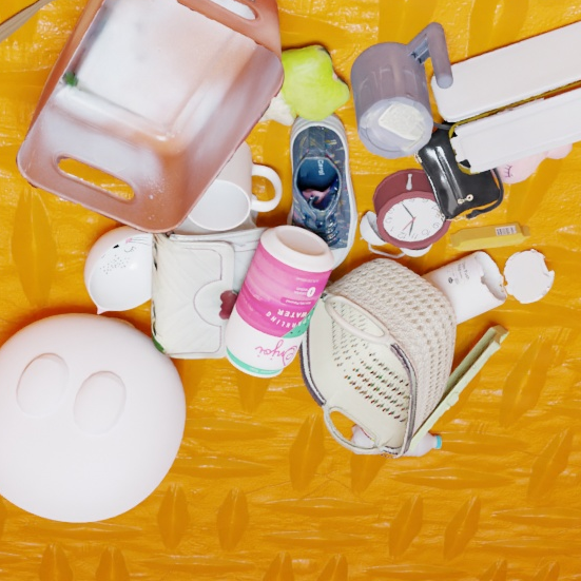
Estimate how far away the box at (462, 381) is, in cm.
130.0
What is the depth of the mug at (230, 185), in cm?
110.5
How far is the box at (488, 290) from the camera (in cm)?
123.4
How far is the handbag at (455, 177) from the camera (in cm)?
110.3
